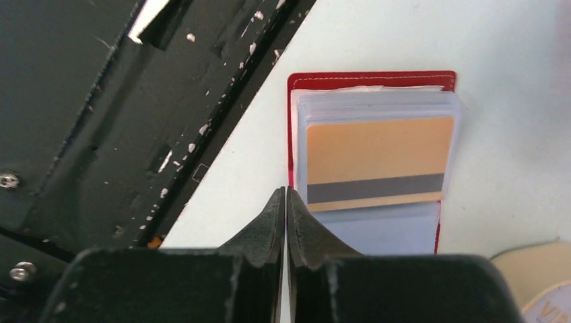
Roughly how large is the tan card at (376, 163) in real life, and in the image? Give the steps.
True size ~ 8.4 cm
Endpoints: (308, 168), (447, 159)
Size in pixels = sqrt((447 - 308)**2 + (168 - 159)**2) = 139 px
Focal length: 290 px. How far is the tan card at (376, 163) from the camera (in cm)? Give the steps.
Depth = focal length * true size / size in pixels = 290 * 8.4 / 139 = 17.5 cm
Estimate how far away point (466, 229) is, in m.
0.21
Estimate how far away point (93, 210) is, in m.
0.17
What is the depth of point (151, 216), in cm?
17.9
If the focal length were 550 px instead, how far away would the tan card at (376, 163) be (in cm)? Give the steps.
Depth = focal length * true size / size in pixels = 550 * 8.4 / 139 = 33.2 cm
